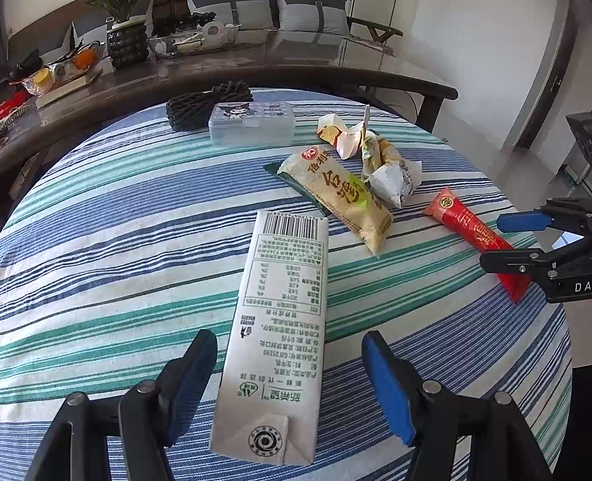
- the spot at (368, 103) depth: 880 mm
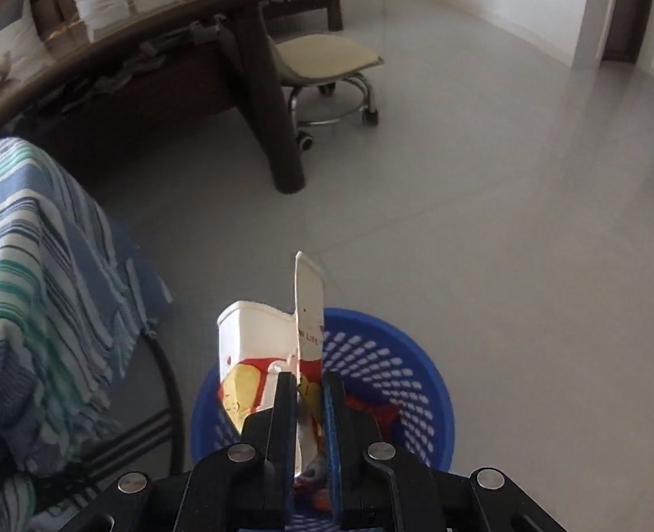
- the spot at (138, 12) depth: 450 mm
